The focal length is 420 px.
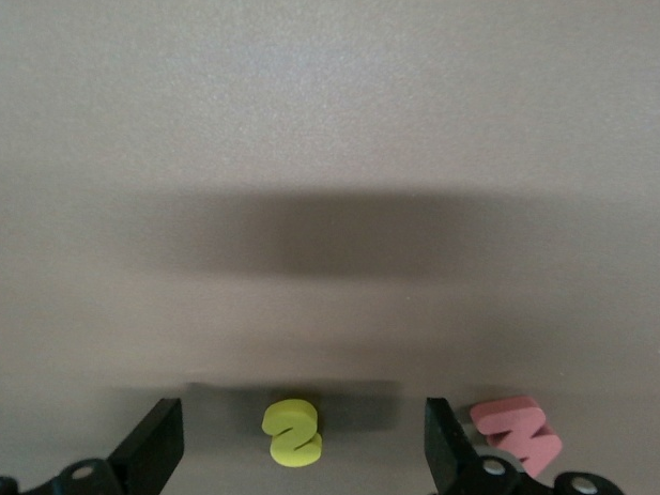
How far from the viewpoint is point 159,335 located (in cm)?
15.6

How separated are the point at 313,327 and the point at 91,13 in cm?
12.8

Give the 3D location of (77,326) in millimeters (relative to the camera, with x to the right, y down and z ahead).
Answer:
(-95, 30, 155)

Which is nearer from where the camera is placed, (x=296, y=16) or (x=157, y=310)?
(x=296, y=16)

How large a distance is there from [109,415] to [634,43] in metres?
0.230

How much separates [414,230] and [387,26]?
6.7 centimetres

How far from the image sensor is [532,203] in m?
0.144

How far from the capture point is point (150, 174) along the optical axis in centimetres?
14.3

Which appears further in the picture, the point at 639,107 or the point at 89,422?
the point at 89,422

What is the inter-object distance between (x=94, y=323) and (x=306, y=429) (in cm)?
8.9

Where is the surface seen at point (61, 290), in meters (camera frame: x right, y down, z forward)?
(-0.099, 0.016, 0.152)

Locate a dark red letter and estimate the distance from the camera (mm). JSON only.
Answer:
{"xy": [517, 433], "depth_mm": 159}

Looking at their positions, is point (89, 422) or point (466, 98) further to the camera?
point (89, 422)

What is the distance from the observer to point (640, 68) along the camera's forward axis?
0.442 ft

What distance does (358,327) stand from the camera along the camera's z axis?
0.155 meters

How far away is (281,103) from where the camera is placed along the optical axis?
138mm

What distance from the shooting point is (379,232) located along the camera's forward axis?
14.8 cm

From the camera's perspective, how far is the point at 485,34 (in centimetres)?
13.3
